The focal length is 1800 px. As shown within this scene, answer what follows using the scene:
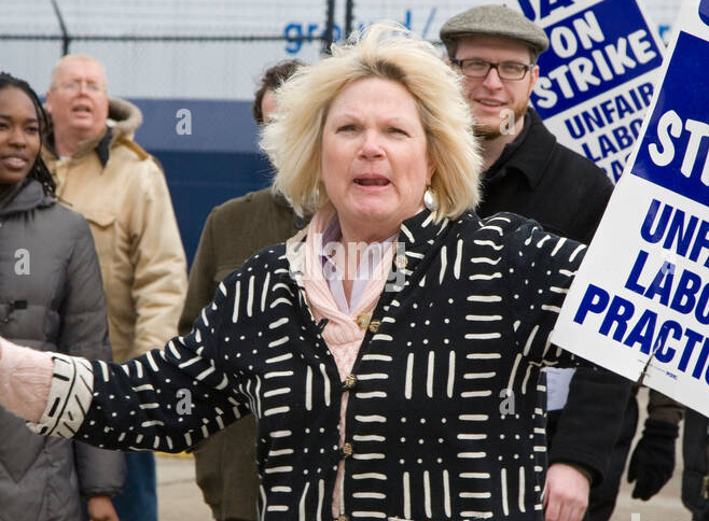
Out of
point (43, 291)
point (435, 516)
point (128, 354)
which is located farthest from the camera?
point (128, 354)

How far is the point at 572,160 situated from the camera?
4829mm

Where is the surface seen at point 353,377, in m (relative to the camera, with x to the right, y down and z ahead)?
(0.00, 0.20, 3.15)

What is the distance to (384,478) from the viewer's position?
3.11 metres

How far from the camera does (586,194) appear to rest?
15.6ft

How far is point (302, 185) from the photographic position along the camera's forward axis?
340 cm

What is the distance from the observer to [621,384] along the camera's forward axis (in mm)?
4441

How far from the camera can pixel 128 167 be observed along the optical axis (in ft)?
22.3

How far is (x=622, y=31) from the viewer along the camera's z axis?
6166mm

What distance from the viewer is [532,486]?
3178mm

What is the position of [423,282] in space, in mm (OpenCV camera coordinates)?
(124, 39, 3200)

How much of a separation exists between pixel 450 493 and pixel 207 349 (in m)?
0.56

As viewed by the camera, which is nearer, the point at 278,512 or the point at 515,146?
the point at 278,512

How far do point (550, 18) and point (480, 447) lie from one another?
3.38m

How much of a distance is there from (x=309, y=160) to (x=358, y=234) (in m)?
0.18

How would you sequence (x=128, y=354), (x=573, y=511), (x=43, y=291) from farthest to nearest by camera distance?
(x=128, y=354) → (x=43, y=291) → (x=573, y=511)

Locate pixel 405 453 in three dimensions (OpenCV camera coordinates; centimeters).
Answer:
(9, 34, 311)

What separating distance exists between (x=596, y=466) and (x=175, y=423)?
1.37 metres

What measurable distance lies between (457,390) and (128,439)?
0.65 m

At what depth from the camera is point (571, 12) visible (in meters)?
6.22

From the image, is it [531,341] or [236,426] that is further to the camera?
[236,426]

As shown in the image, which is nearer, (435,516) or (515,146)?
(435,516)

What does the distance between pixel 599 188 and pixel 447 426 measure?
5.95 ft
